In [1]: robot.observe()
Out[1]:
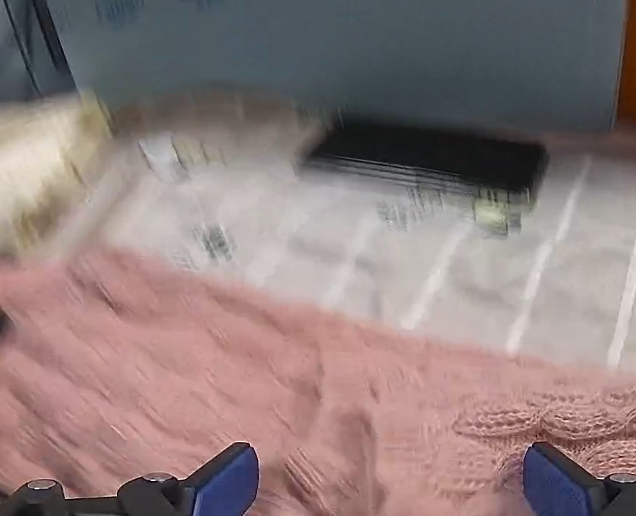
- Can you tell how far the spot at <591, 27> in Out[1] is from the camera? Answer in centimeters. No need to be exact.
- 31 cm
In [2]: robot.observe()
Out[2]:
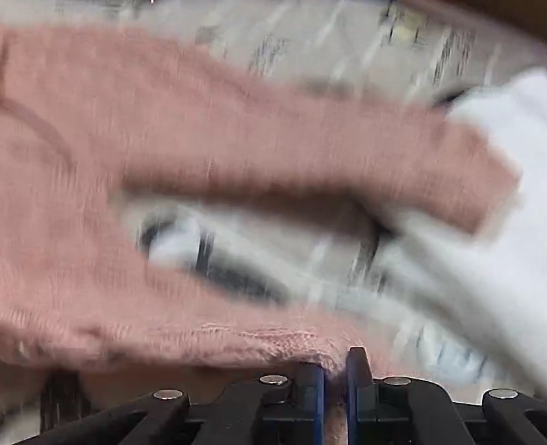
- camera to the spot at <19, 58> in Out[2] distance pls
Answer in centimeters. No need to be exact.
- 30 cm
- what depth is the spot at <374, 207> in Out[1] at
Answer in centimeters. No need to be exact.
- 32 cm
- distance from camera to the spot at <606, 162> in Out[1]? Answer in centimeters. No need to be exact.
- 34 cm
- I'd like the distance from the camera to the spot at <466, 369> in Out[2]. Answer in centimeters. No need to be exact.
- 20 cm
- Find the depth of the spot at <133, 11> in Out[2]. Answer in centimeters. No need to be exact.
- 39 cm
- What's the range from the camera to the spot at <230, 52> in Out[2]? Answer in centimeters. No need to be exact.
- 33 cm
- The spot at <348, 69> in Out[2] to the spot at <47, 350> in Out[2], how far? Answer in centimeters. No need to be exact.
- 26 cm
